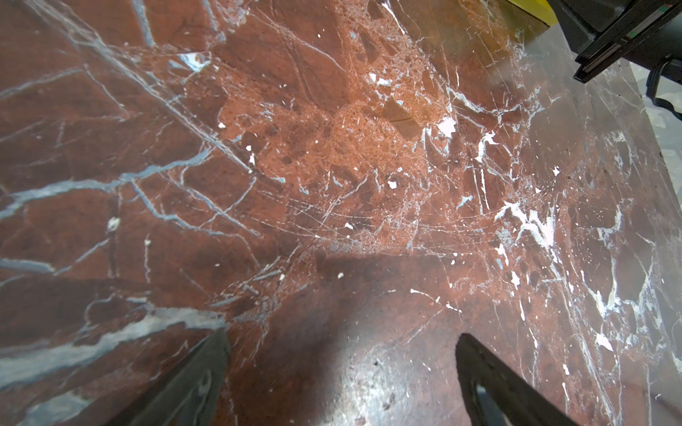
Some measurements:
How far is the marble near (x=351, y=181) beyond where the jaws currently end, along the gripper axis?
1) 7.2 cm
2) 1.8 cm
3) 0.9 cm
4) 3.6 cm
1)
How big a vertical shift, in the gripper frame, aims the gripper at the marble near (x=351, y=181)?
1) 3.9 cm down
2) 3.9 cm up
2)
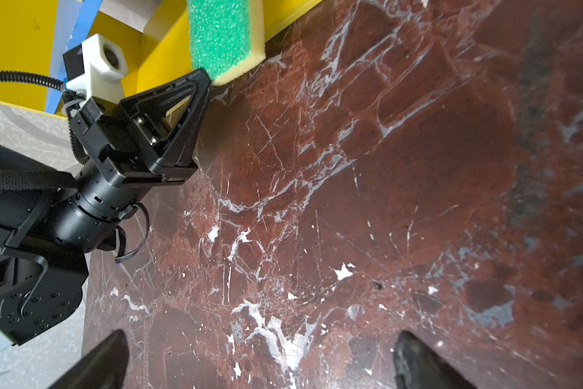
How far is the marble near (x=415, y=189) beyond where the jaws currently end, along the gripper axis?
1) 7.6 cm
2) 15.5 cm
1)
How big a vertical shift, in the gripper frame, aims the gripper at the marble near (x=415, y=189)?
2.0 cm up
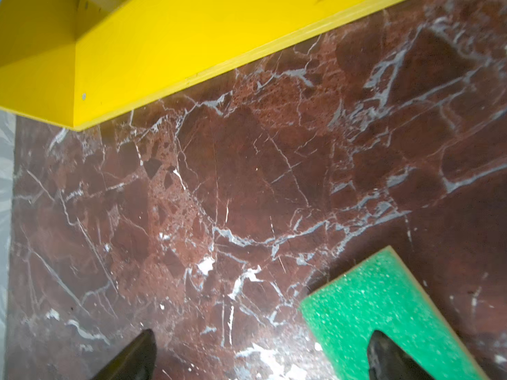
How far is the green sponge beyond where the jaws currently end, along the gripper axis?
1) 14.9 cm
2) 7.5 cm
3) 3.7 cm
3)
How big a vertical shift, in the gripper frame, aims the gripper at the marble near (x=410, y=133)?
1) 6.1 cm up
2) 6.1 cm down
1)
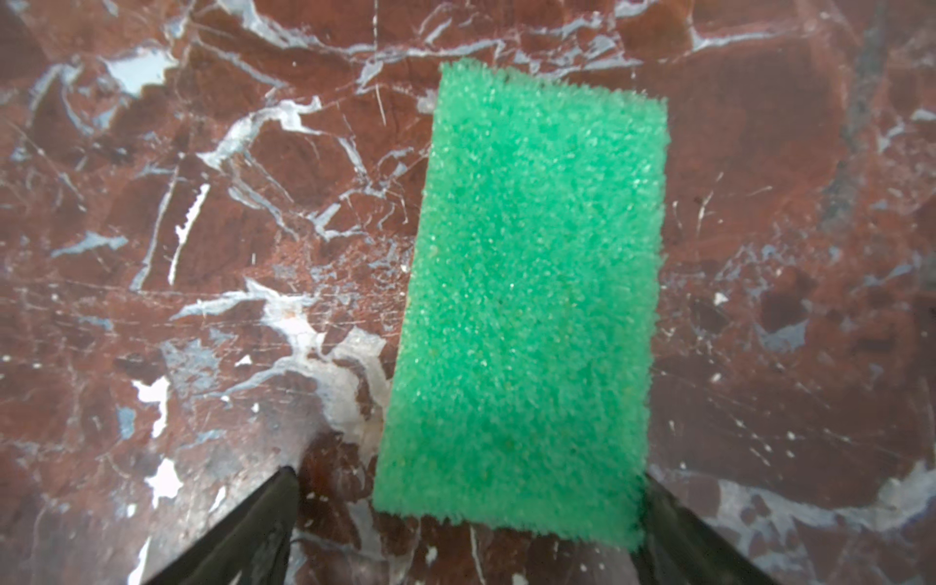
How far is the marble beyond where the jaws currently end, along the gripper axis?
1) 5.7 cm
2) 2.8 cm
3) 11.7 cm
1)
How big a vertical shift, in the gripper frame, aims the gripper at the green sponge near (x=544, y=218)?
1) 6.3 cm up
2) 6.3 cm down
1)
